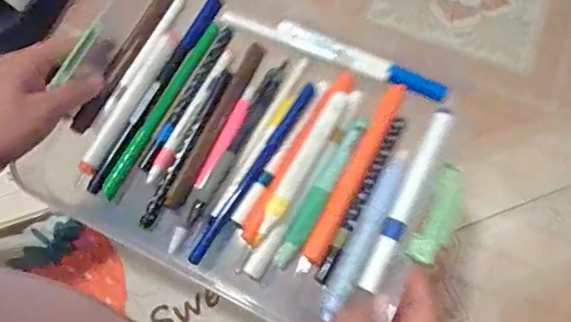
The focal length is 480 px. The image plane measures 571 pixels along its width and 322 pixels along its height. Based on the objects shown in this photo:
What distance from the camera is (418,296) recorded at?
28.3 centimetres

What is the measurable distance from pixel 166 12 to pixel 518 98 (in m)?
0.44

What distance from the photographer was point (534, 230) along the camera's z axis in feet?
1.73

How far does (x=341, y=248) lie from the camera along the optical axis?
1.066ft

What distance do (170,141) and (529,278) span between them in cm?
39.1

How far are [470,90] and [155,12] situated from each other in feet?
1.26

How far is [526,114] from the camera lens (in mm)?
590

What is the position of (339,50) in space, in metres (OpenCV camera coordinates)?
(0.042, -0.085, 0.373)

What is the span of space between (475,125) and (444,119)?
0.807 feet

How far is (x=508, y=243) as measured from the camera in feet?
1.70

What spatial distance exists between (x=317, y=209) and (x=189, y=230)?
0.09 meters

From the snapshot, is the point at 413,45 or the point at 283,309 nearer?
the point at 283,309

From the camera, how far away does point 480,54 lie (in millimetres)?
633

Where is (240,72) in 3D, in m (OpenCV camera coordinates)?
(-0.036, -0.070, 0.385)

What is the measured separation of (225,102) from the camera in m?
0.37

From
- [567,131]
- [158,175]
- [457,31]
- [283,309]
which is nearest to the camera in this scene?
[283,309]

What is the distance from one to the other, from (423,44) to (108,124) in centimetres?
43.0

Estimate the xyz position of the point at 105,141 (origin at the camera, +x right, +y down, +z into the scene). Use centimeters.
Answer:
(-13.8, -1.5, 37.2)

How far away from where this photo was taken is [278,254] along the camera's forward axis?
0.33 metres

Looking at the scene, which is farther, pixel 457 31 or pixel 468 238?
pixel 457 31

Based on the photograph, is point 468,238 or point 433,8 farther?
point 433,8

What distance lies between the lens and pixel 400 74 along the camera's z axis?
364mm

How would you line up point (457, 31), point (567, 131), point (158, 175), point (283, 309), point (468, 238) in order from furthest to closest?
point (457, 31)
point (567, 131)
point (468, 238)
point (158, 175)
point (283, 309)
